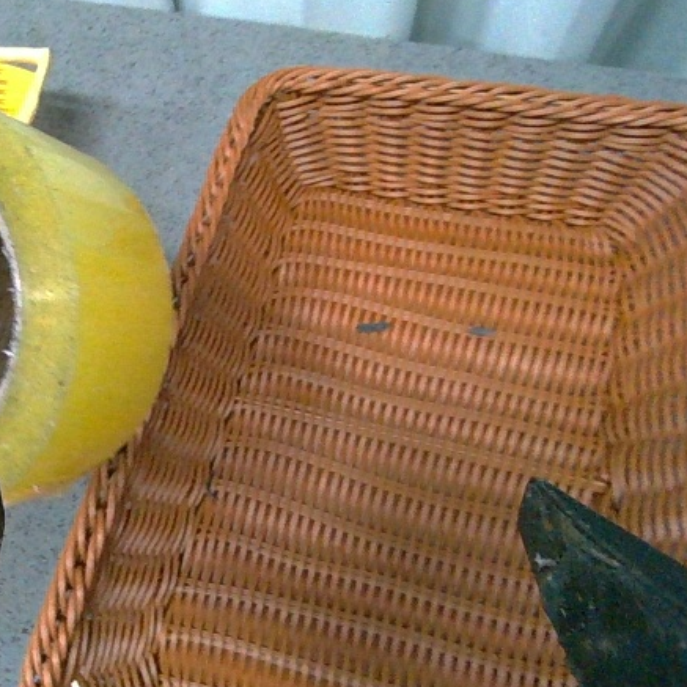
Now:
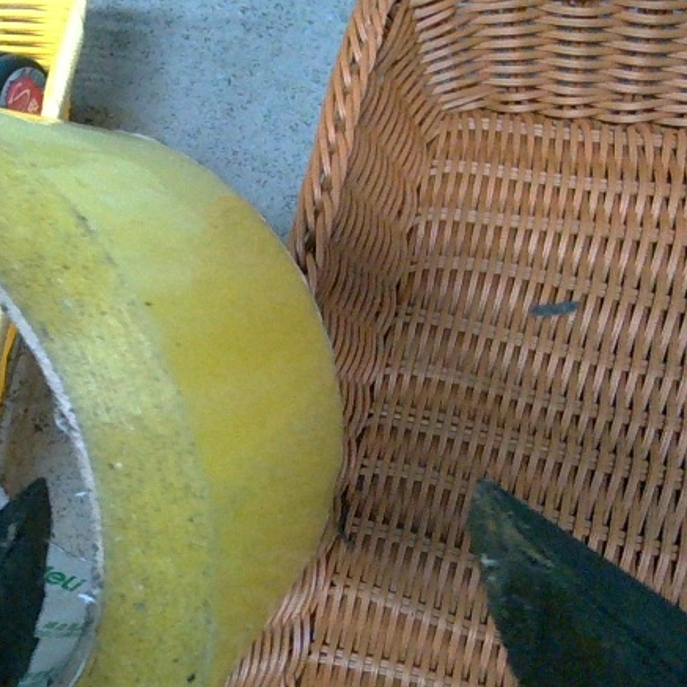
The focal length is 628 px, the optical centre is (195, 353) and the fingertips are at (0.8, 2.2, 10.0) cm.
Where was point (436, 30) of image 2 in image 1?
[295, 126]
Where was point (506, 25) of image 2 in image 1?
[344, 128]
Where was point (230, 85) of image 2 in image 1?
[150, 157]
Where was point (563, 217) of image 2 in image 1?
[382, 264]
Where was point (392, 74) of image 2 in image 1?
[263, 153]
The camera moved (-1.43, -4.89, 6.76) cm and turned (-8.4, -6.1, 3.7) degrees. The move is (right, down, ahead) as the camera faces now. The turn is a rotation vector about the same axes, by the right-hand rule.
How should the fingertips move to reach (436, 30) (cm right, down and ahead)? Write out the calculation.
In image 1: (295, 126)
Lens distortion: small
Corrected for the turn = (295, 126) rotated by (8.4, 6.1, -3.7) degrees = (355, -1)
Parallax in x = 355 - 436 = -81 px
Pixels from centre = 355 - 195 = 160 px
Depth = (focal length * move right - pixels from centre * move ahead) / parallax = (628 * (-1.43) - 160 * 6.76) / (-81) = (-898.04 - 1081.6) / (-81) = -1979.64 / (-81) = 24.4 cm
Right of the camera ~ 9.4 cm
Down from the camera ~ -12.7 cm
Offset = (right, down, depth) - fingertips = (9.4, -12.7, 24.4) - (0.8, 2.2, 10.0) = (8.6, -14.9, 14.4) cm
Between the fingers? no
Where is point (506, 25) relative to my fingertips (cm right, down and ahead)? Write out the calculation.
In image 1: (344, 128)
Lens distortion: small
Corrected for the turn = (344, 128) rotated by (8.4, 6.1, -3.7) degrees = (410, -5)
Parallax in x = 410 - 506 = -96 px
Pixels from centre = 410 - 195 = 215 px
Depth = (focal length * move right - pixels from centre * move ahead) / parallax = (628 * (-1.43) - 215 * 6.76) / (-96) = (-898.04 - 1453.4) / (-96) = -2351.44 / (-96) = 24.5 cm
Right of the camera ~ 12.3 cm
Down from the camera ~ -13.0 cm
Offset = (right, down, depth) - fingertips = (12.3, -13.0, 24.5) - (0.8, 2.2, 10.0) = (11.5, -15.2, 14.5) cm
Between the fingers? no
